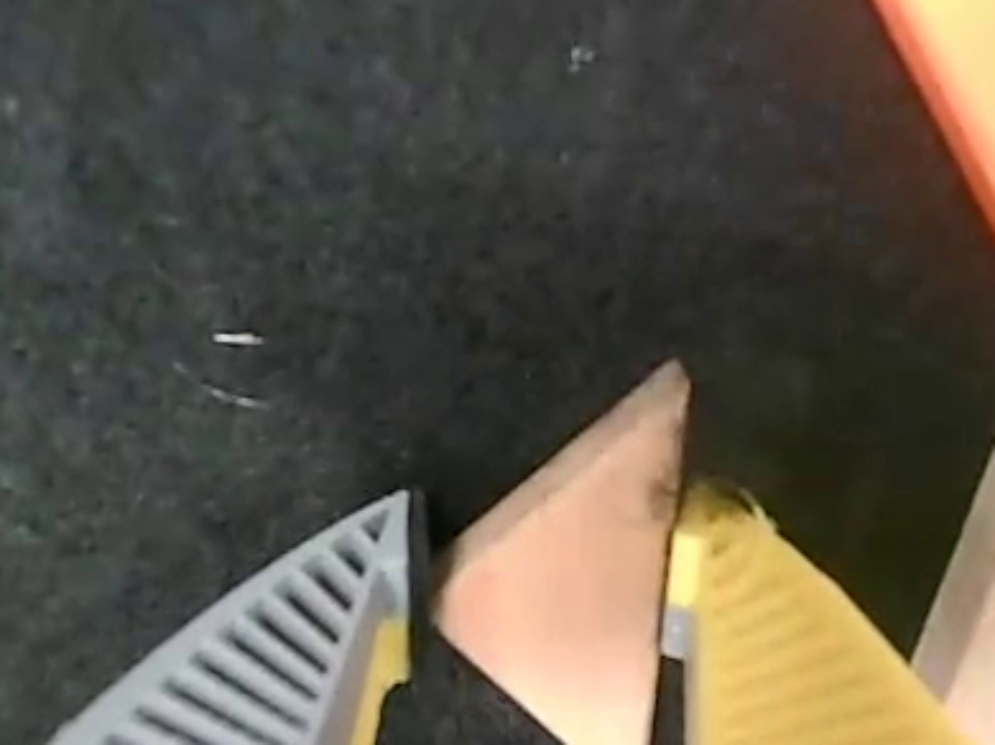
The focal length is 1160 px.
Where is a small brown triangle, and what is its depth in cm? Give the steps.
Position in the image: (582, 600)
Edge pixels: (451, 559), (661, 584)
Span in the image = sqrt((661 - 451)^2 + (584 - 559)^2) = 211 px
True span ≈ 2.1 cm
Depth = focal length * true span / span in the image = 1160 * 2.1 / 211 = 11.5 cm
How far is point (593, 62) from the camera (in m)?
0.104
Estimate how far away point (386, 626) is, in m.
0.109
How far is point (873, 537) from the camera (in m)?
0.119
